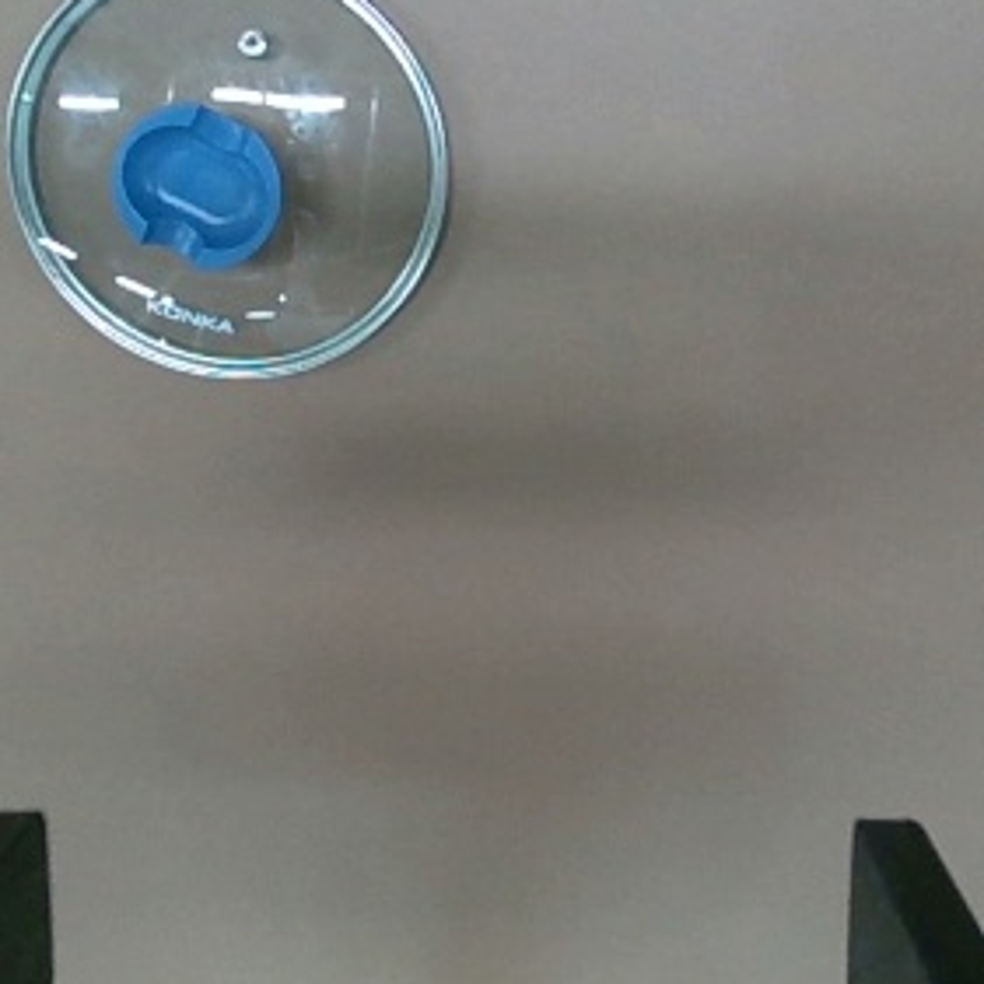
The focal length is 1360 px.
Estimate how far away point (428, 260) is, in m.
0.536
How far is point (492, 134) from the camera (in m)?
0.532
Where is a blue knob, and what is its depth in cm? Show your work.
Pixel: (194, 173)
Edges: (121, 151), (279, 220)
Apparent span = sqrt((279 - 121)^2 + (220 - 151)^2) = 172 px
Actual span: about 6.0 cm
Depth = focal length * actual span / apparent span = 1360 * 6.0 / 172 = 47.4 cm
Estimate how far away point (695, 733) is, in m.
0.605
